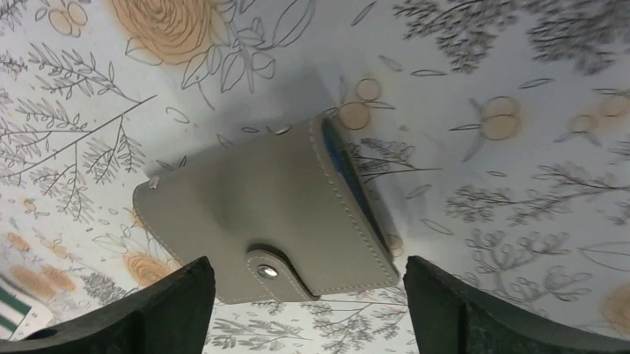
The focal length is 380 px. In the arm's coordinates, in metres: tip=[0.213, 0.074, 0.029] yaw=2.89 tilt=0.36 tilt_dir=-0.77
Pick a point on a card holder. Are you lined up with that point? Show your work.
Card holder: at (262, 206)
Where the gripper would land: (314, 250)
Offset right in the picture ≈ -0.021 m
Offset up in the picture ≈ 0.017 m
Picture right, in the arm's axes = (cos(yaw), sin(yaw)) = (cos(2.89), sin(2.89)) = (-0.969, 0.249)
Picture up, in the arm's axes = (-sin(yaw), cos(yaw)) = (-0.249, -0.969)
Move = offset right · picture right + offset up · picture up = -0.021 · (-0.969, 0.249) + 0.017 · (-0.249, -0.969) = (0.016, -0.022) m
New position = tip + move = (0.213, 0.074) + (0.016, -0.022) = (0.229, 0.052) m
Length of the move = √(0.016² + (-0.022)²) = 0.027 m
Lined up (within 0.02 m)? 0.027 ≥ 0.02, so no
